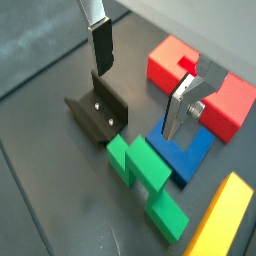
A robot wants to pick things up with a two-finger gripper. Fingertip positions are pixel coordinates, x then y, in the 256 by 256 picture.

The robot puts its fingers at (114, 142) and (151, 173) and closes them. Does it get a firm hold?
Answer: No

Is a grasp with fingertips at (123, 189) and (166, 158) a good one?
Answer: Yes

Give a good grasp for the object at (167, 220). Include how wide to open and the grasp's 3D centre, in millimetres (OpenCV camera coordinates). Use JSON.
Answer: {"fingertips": [[127, 191], [161, 155]], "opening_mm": 71, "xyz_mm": [31, 52, 239]}

